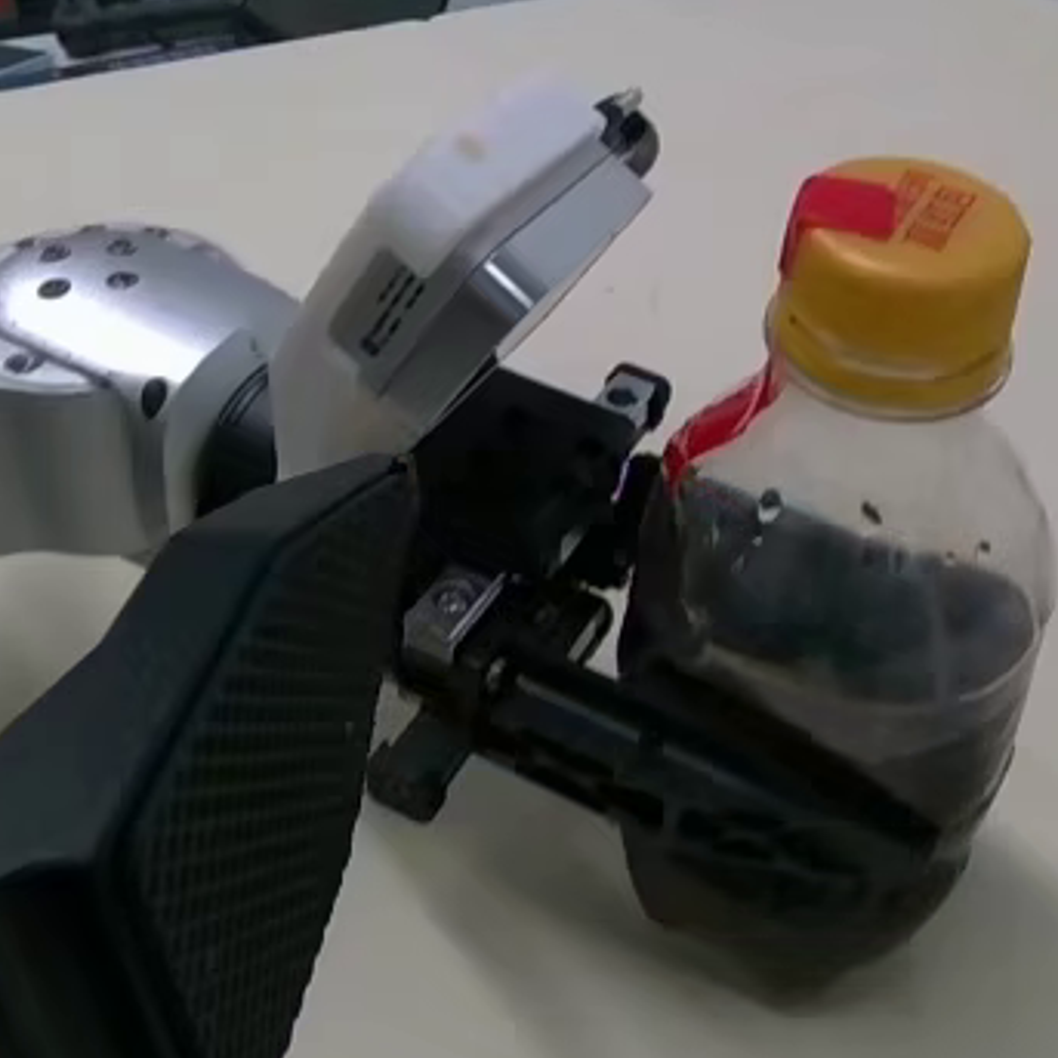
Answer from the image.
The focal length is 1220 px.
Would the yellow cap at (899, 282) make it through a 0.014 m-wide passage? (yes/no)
No.

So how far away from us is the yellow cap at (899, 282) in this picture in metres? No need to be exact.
0.15 m.

